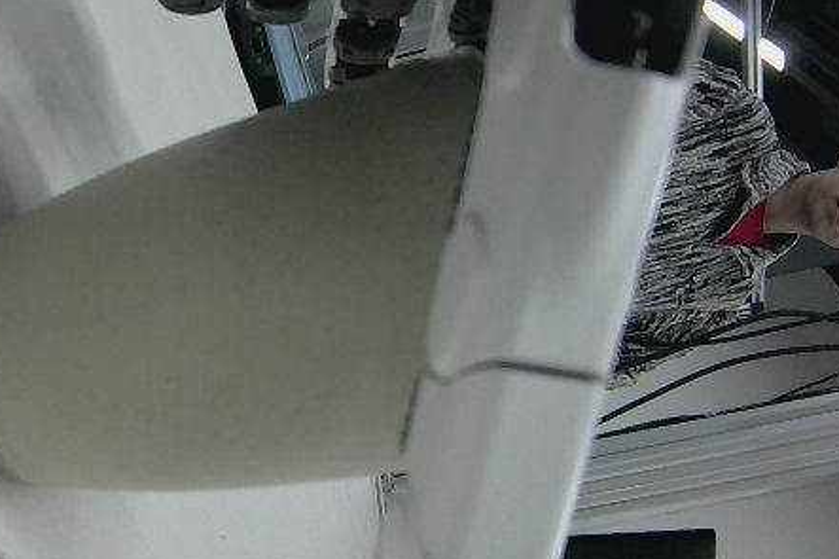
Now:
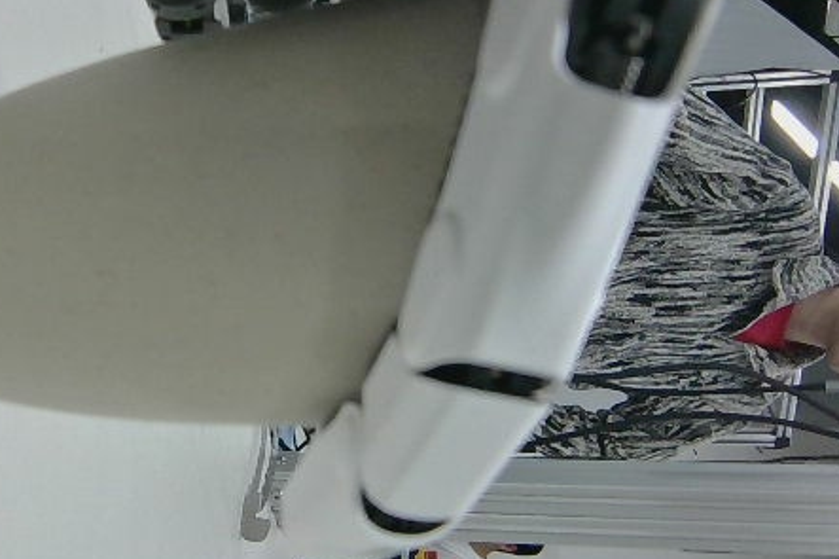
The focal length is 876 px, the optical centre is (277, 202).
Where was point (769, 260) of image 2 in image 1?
[737, 164]
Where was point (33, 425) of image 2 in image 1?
out of view
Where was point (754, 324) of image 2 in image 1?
[736, 226]
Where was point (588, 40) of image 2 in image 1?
on the gripper
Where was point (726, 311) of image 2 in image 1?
[707, 219]
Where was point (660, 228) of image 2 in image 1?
hidden
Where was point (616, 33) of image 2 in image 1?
on the gripper
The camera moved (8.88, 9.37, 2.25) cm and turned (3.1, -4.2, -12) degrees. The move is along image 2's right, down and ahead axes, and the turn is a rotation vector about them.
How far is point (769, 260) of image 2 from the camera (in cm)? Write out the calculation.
In image 1: (737, 164)
Lens distortion: small
Without the rotation = (737, 164) rotated by (-3.1, 4.2, 12) degrees = (816, 318)
Parallax in y = 318 − 260 = 58 px
Pixels from centre = 318 − 202 = 116 px
Depth = (focal length × move down − pixels from centre × move ahead) / parallax = (876 × 9.37 − 116 × 2.25) / 58 = (8208.12 − 261) / 58 = 7947.12 / 58 = 137.0 cm
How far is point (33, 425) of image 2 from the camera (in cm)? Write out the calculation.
In image 1: out of view, so can't triangulate
Depth ≈ 34.4 cm
